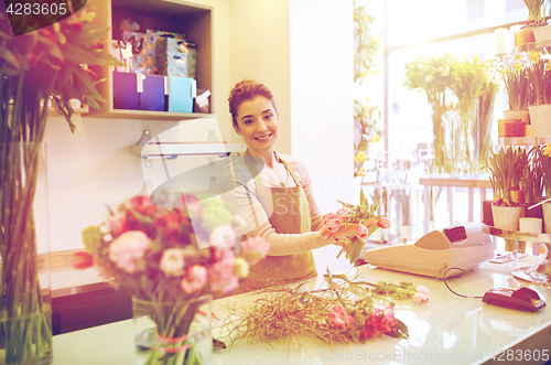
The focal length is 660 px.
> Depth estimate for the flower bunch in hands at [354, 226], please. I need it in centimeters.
205.8
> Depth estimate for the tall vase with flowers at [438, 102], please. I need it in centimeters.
370.5
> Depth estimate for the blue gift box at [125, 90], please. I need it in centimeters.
304.2
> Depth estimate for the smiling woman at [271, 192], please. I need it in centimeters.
263.1
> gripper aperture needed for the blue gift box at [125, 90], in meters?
0.114
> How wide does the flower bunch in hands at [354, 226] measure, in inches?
8.0
